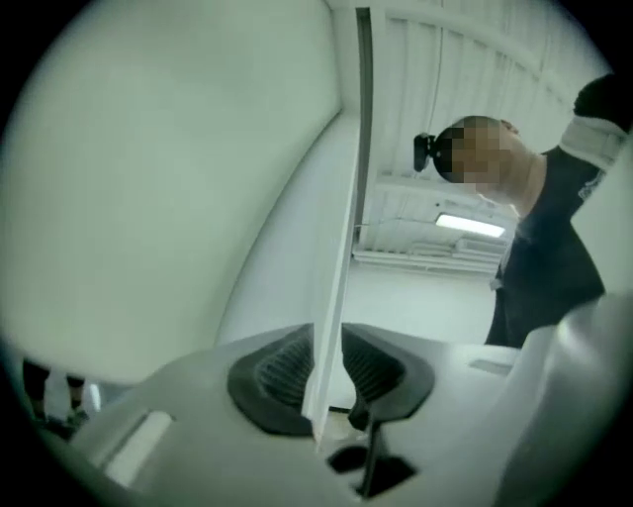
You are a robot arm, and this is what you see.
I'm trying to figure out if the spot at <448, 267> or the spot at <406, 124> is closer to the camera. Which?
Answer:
the spot at <406, 124>
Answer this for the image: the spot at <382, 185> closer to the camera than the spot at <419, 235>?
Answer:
yes
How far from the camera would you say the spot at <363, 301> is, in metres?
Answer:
~2.26 m
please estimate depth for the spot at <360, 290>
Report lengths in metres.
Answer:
~2.36 m
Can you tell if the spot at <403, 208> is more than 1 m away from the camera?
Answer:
yes
